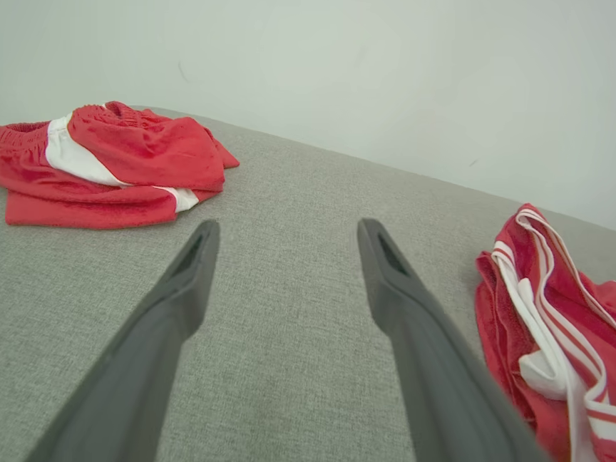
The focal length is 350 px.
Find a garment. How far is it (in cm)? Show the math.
Pixel: (111, 167)
Edge pixels: (103, 105), (119, 227)
Size in the image = sqrt((119 - 103)^2 + (227 - 105)^2) = 123 px
Physical size: about 9.3 cm
Depth = focal length * physical size / size in the image = 350 * 9.3 / 123 = 26.5 cm
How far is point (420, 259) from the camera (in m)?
0.28
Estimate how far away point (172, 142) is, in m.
0.28
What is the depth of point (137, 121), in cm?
33.0
